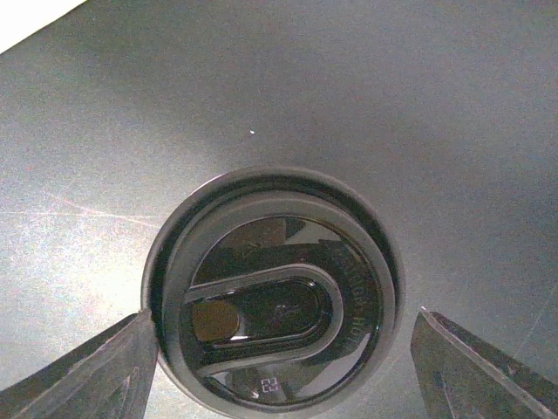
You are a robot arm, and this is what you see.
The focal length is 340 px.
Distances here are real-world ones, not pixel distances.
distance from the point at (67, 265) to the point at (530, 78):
0.336 metres.
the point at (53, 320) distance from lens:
0.225 metres.
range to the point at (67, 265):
0.223 metres.
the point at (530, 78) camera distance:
0.229 metres.
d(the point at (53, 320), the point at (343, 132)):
0.230 metres.
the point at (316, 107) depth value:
0.224 metres.
